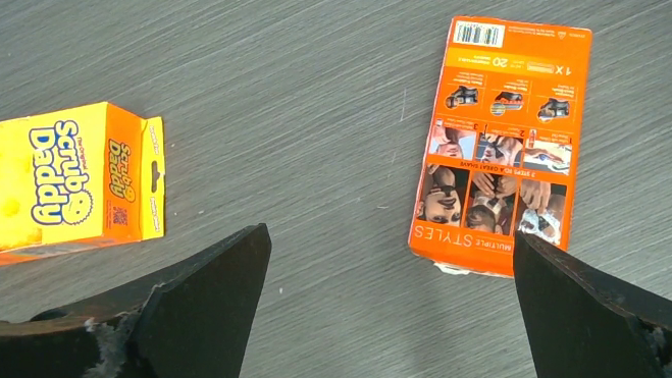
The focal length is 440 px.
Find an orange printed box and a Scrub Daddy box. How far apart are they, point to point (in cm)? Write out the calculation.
Orange printed box: at (495, 192), depth ≈ 29.4 cm
Scrub Daddy box: at (62, 174), depth ≈ 32.0 cm
Gap across the image ≈ 31.0 cm
Depth gap = 32.0 - 29.4 = 2.6 cm
Straight-line distance = √(gap across the image² + depth gap²) = √(31.0² + 2.6²) = 31.1 cm
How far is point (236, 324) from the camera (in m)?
0.12
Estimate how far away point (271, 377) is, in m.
0.31
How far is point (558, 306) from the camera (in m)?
0.11
